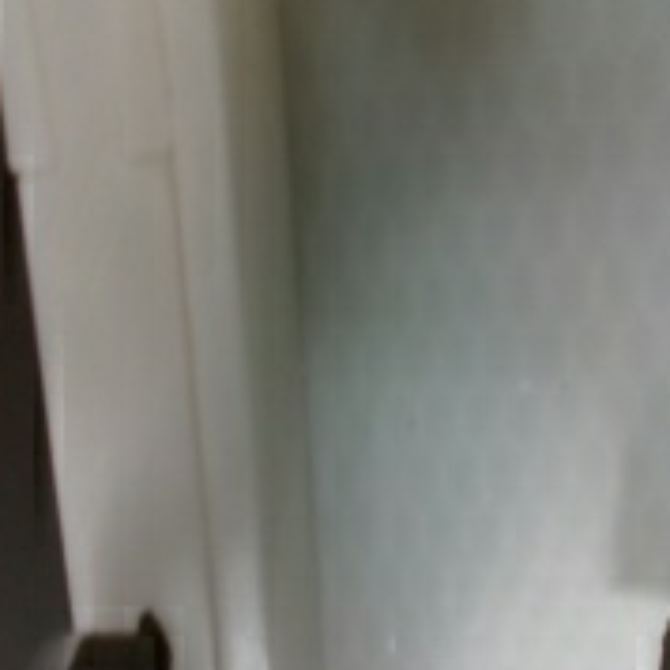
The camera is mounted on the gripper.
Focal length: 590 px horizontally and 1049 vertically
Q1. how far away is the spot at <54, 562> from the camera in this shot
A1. 0.119 m

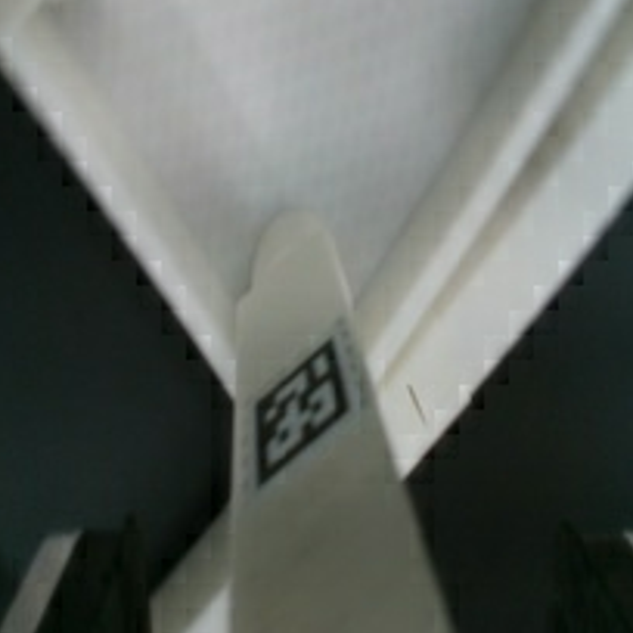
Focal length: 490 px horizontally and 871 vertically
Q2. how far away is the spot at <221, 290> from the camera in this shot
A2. 0.176 m

